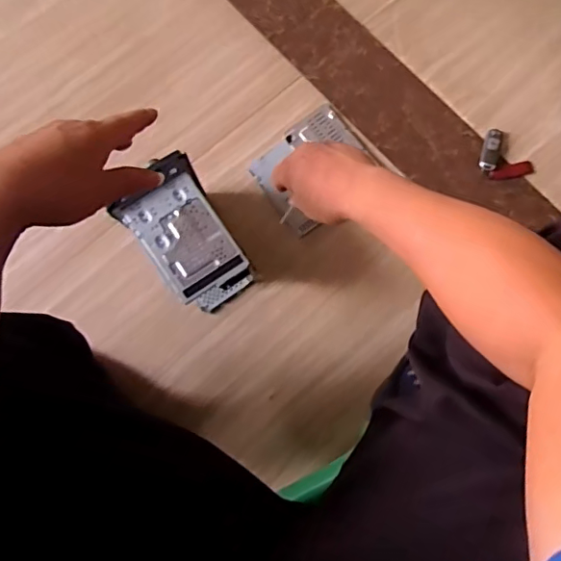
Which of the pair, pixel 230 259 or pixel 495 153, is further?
pixel 495 153

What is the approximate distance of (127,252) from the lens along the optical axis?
2.989 feet

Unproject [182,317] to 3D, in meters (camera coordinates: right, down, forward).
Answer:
(-0.149, 0.055, 0.875)

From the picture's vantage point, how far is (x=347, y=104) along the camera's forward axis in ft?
3.042

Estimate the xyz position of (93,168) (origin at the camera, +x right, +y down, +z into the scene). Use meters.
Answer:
(-0.135, -0.083, 0.412)

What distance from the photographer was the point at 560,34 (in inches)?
35.73

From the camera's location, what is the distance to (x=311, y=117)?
3.032ft

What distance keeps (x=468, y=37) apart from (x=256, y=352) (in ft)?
2.283

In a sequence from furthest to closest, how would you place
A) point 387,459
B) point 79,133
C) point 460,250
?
point 387,459 → point 79,133 → point 460,250

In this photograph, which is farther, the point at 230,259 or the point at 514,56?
the point at 514,56

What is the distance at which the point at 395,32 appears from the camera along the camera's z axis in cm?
97.6

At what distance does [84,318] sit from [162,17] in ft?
1.784

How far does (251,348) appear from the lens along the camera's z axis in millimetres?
864

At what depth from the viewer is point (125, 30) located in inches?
38.42

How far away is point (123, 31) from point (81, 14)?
7.8 centimetres

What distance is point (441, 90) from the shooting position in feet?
2.981

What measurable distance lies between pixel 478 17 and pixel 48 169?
897 millimetres

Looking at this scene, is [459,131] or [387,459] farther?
[459,131]

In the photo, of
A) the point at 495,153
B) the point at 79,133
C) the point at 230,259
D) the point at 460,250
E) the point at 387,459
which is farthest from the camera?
the point at 495,153

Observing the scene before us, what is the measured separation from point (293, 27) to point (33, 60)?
1.488ft

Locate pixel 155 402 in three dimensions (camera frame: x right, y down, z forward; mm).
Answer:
(-181, 179, 849)

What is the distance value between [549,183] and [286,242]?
1.532 feet

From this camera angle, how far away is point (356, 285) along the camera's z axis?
34.35 inches
